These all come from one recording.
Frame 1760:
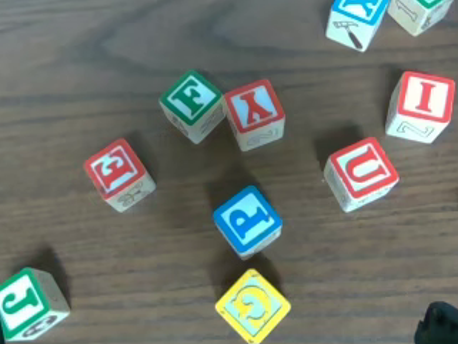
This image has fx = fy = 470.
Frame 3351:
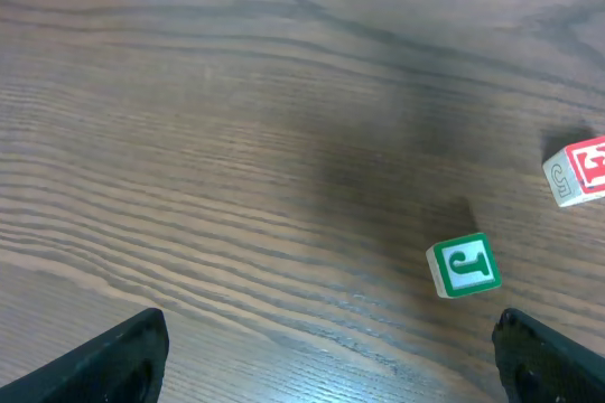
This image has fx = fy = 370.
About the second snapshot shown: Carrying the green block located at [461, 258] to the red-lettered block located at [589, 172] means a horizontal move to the right in the frame.
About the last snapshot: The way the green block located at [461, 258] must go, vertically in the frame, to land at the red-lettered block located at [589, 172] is up.
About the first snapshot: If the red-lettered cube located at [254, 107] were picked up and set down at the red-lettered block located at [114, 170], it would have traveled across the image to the left.
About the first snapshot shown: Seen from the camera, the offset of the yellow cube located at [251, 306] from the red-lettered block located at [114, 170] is 3.1 inches to the right, 2.8 inches down and 1.4 inches back.
